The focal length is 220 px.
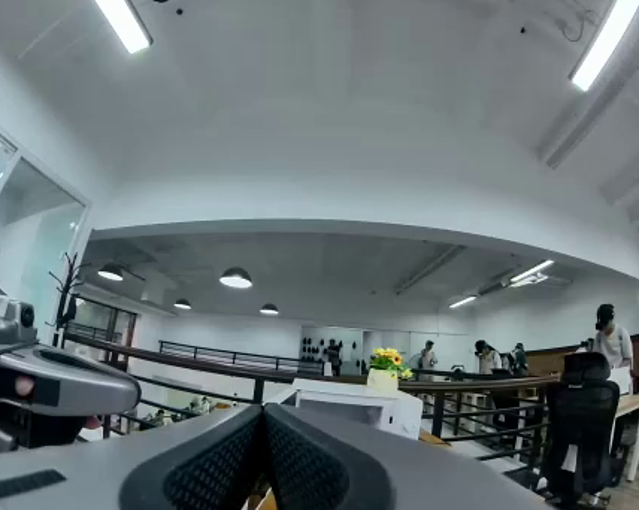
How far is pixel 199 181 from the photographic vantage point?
197.1 cm

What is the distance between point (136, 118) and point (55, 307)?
6.911 ft

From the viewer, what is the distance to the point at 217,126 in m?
2.188

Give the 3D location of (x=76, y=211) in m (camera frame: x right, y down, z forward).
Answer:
(-2.425, -0.607, 1.538)

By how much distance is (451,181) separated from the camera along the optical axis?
6.706 feet

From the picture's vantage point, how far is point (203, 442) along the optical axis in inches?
2.12

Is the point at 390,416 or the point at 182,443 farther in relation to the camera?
the point at 390,416

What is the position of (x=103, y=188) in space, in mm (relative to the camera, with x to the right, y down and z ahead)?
(-2319, -882, 1828)

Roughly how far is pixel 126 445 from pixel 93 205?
2.901m

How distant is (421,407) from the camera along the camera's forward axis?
0.609m

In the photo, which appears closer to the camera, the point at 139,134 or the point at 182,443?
the point at 182,443

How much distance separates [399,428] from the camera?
0.591 m

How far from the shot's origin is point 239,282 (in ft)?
10.889

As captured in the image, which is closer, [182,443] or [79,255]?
[182,443]

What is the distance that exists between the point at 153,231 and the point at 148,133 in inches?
48.00

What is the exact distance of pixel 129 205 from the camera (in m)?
1.880

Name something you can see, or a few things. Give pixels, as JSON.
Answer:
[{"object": "microwave", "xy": [356, 407]}]

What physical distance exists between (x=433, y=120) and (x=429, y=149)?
46.1 cm
